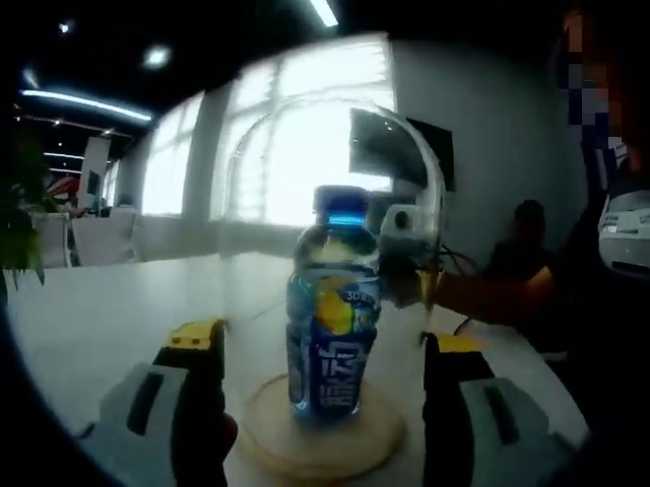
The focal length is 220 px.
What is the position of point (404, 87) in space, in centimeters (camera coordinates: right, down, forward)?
(57.7, -113.5, 131.0)

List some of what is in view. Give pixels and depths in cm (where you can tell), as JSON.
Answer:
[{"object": "Mizone bottle", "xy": [333, 304], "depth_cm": 12.3}, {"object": "clear dome cover", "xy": [330, 233]}]

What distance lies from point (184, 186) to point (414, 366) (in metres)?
2.785

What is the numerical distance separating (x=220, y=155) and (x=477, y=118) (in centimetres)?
233.2

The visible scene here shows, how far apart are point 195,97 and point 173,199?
1554 mm

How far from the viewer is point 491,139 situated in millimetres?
1073

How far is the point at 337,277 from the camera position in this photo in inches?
4.95

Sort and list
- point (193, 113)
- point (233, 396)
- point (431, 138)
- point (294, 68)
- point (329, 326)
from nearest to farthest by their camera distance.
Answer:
1. point (329, 326)
2. point (233, 396)
3. point (431, 138)
4. point (294, 68)
5. point (193, 113)

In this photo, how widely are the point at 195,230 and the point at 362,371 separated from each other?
7.889ft

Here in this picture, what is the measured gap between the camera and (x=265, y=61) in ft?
5.876

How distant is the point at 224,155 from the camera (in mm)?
1890

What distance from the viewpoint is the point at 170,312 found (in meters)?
0.326

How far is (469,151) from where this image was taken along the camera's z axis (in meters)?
1.149

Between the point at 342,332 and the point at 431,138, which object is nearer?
the point at 342,332

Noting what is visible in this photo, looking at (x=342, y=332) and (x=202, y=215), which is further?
(x=202, y=215)

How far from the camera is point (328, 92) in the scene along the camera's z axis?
154.2cm

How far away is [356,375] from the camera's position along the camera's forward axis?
0.434 ft

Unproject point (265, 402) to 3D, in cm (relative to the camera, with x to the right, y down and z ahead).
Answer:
(-6.6, 17.2, 16.2)
